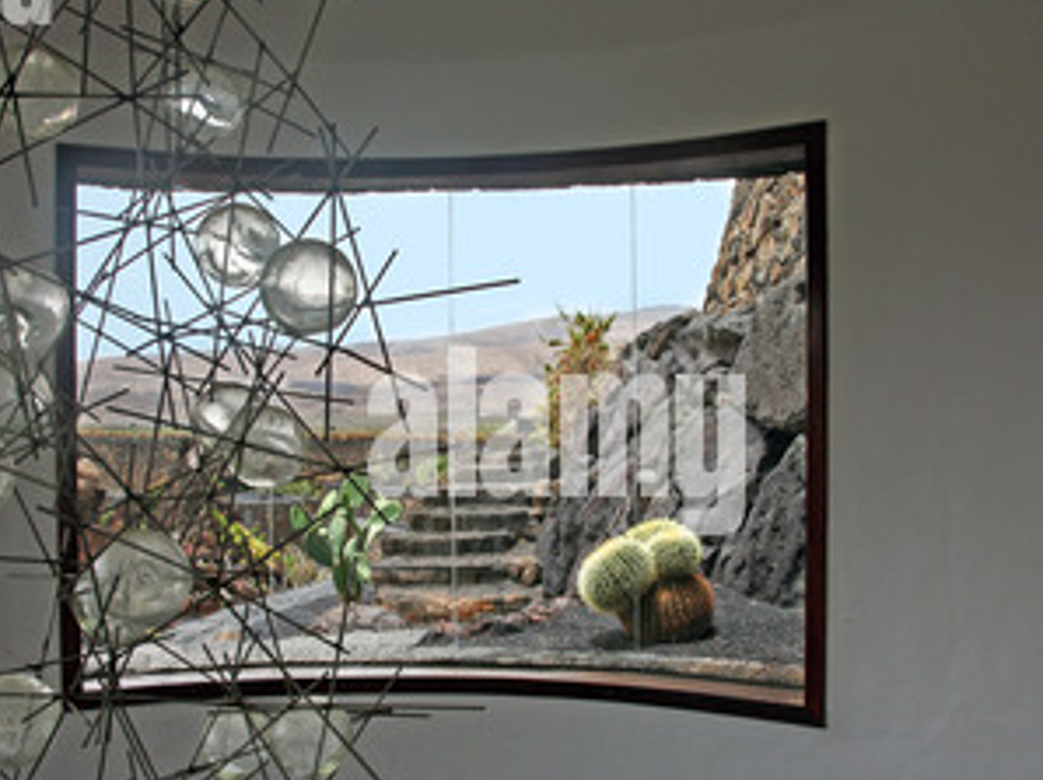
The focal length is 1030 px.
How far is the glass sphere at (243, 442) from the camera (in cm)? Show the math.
Endpoints: (208, 388), (296, 478)
True size ≈ 10.9 cm
Size in pixels = √((296 - 208)² + (478 - 388)²) = 126 px
Depth = focal length × true size / size in pixels = 1030 × 10.9 / 126 = 89.1 cm
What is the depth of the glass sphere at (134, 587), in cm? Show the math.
Endpoints: (74, 589), (193, 588)
True size ≈ 9.0 cm
Size in pixels = √((193 - 74)² + (589 - 588)²) = 119 px
Depth = focal length × true size / size in pixels = 1030 × 9.0 / 119 = 77.9 cm
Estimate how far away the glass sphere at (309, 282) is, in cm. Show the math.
Endpoints: (258, 288), (358, 288)
True size ≈ 7.7 cm
Size in pixels = 358 - 258 = 100 px
Depth = focal length × true size / size in pixels = 1030 × 7.7 / 100 = 79.3 cm
